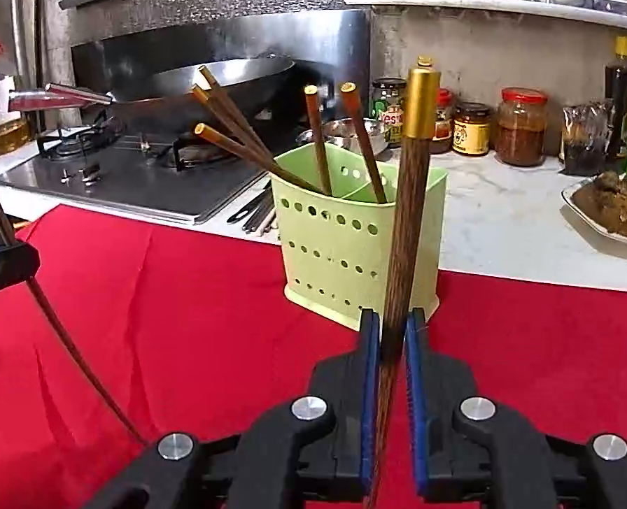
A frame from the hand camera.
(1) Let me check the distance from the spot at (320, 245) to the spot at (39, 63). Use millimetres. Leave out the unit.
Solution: 1379
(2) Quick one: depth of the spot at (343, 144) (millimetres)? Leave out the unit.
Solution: 708
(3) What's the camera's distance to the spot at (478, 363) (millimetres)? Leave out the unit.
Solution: 328
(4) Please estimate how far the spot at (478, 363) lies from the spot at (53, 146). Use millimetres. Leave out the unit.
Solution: 1041
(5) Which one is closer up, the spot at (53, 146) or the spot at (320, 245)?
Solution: spot at (320, 245)
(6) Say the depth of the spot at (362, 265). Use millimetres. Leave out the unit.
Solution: 338
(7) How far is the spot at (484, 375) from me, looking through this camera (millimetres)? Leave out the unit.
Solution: 316
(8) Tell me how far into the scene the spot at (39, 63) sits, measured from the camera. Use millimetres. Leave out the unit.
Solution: 1139
